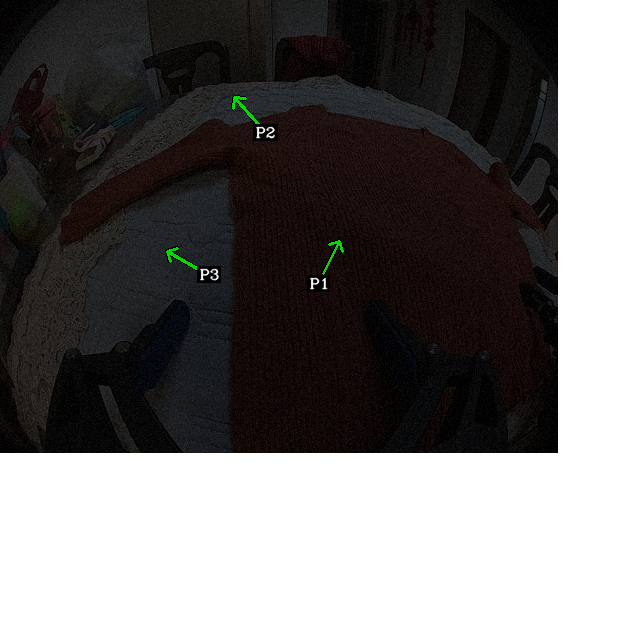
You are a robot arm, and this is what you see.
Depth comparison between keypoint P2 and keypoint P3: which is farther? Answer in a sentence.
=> Comparing keypoint P3 and keypoint P2, the more distant object is keypoint P2.
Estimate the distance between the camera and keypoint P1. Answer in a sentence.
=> The image puts keypoint P1 at a depth of 12.8 cm.
